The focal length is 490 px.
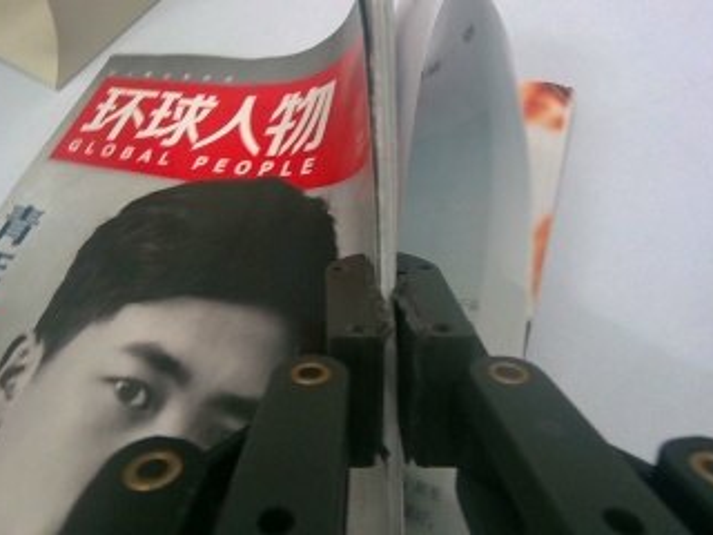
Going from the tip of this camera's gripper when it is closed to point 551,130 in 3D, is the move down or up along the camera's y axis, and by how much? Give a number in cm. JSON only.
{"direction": "up", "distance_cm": 5.1}

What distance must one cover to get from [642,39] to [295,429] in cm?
18.1

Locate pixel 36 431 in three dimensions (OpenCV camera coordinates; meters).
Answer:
(-0.089, 0.046, 0.130)

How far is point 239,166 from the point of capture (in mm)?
181

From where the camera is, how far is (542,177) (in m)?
0.15

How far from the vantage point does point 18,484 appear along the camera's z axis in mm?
117

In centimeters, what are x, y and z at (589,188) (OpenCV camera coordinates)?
(6.9, -2.3, 14.6)

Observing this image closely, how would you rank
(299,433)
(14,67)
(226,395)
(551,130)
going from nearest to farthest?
1. (299,433)
2. (226,395)
3. (551,130)
4. (14,67)

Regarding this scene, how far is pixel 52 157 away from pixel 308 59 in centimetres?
12.2

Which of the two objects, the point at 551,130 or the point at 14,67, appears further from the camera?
the point at 14,67

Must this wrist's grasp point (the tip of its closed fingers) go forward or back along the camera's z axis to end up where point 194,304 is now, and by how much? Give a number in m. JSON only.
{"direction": "forward", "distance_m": 0.032}

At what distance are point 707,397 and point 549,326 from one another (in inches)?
1.43

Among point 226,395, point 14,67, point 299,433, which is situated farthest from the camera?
point 14,67

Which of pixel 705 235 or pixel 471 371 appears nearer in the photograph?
pixel 471 371

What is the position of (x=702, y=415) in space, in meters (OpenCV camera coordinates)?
(0.078, 0.033, 0.111)

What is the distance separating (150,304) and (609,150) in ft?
0.49

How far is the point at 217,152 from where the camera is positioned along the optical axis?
7.39 inches

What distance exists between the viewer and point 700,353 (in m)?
0.12

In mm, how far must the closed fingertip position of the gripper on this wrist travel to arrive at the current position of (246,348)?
38

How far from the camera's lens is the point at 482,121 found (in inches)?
5.77

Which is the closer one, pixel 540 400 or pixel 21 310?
pixel 540 400

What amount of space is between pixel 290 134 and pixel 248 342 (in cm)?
8.9

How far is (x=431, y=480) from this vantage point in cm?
8.8

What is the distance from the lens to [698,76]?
157mm

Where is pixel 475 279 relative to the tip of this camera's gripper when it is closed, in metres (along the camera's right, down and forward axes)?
(0.025, -0.003, 0.005)

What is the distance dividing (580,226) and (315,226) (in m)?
0.08

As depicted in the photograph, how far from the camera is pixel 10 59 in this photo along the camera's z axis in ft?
0.85
